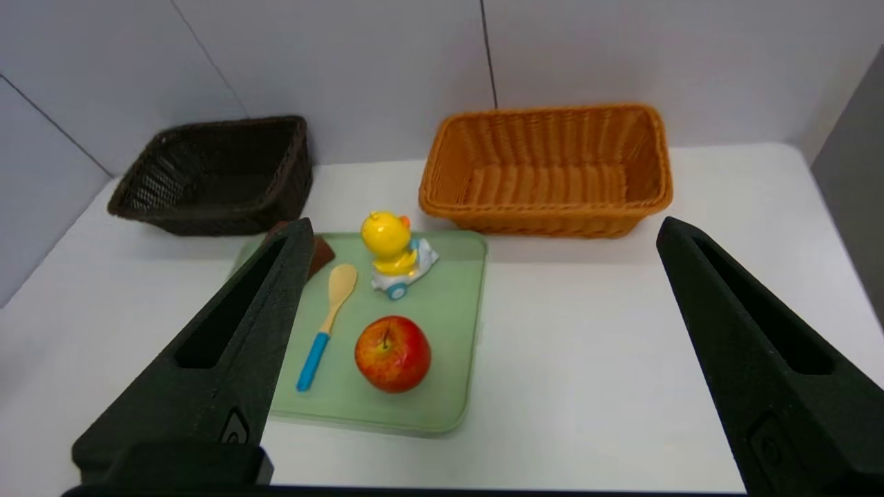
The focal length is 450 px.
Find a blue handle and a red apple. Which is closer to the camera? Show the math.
Blue handle: at (318, 349), depth: about 53.9 cm
Red apple: at (391, 344), depth: about 46.1 cm
Depths: 46.1 < 53.9
Answer: red apple
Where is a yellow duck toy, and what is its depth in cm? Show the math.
Location: (385, 228)
Endpoints: (368, 249), (411, 237)
Size in the image = sqrt((411 - 368)^2 + (249 - 237)^2) = 45 px
True size: about 5.1 cm
Depth = focal length * true size / size in the image = 450 * 5.1 / 45 = 51.0 cm
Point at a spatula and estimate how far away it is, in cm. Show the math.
Location: (342, 278)
Endpoints: (309, 388), (347, 263)
Size in the image = sqrt((347 - 309)^2 + (388 - 263)^2) = 131 px
True size: about 17.2 cm
Depth = focal length * true size / size in the image = 450 * 17.2 / 131 = 59.1 cm
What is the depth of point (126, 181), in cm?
69.8
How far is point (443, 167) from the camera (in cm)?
60.6
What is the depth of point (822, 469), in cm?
6.2
